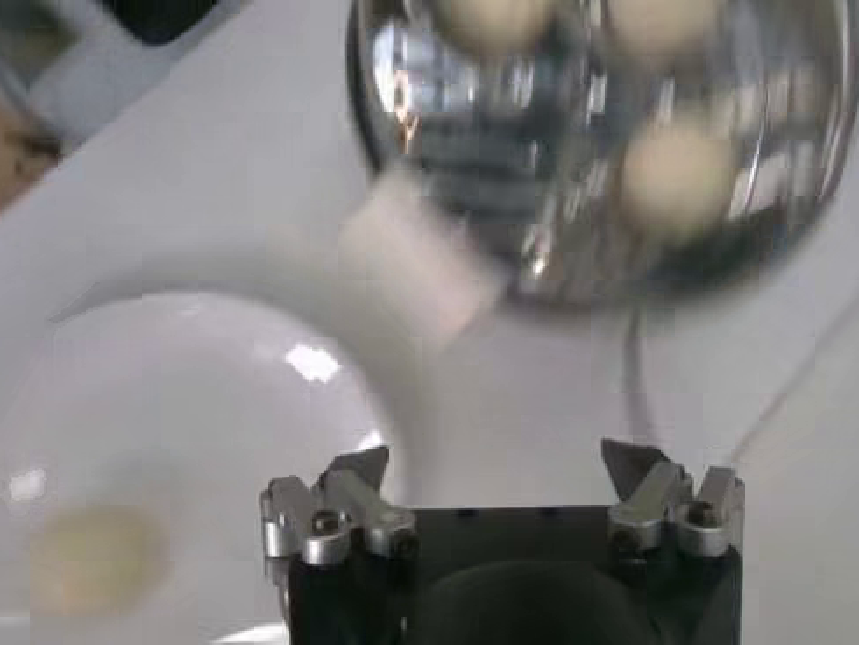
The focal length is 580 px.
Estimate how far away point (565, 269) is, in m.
0.368
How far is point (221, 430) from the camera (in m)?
0.451
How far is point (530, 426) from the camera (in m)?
0.524
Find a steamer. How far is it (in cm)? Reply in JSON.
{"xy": [795, 191], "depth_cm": 34.1}
